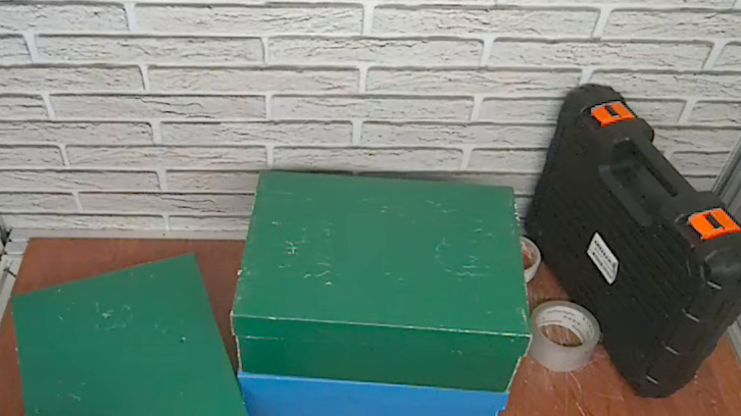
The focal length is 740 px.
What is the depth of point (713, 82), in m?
1.05
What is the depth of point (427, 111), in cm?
109.9
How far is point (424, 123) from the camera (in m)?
1.12
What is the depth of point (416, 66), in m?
1.04
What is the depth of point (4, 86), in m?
1.06
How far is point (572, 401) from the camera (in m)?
1.04
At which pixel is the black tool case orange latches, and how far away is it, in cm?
(601, 167), 99.3 cm
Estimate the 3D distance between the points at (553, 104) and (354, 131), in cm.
29.3
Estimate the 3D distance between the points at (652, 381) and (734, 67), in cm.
45.8
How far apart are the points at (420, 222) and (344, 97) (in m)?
0.26
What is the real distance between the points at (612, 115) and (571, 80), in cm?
9.6
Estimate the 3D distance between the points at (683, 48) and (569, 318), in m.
0.40
